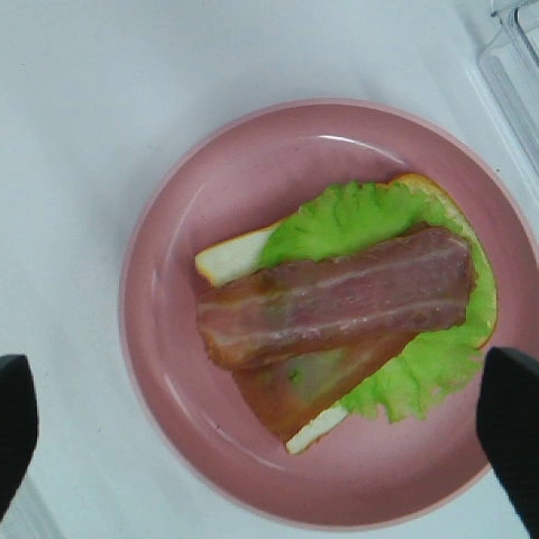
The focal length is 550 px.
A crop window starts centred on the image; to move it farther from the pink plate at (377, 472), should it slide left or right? Left
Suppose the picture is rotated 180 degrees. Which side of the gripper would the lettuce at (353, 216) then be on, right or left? Left
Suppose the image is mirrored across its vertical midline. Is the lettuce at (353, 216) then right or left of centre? Left
